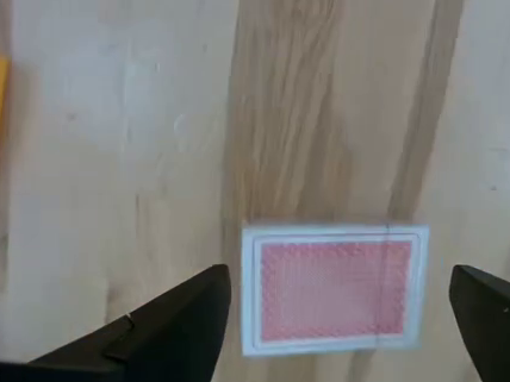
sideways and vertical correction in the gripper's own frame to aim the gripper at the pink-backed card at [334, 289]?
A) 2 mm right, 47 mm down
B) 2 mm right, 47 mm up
A
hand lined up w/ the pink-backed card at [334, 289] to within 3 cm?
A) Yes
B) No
B
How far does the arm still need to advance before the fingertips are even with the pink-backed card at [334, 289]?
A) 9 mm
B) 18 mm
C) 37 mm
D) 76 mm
D
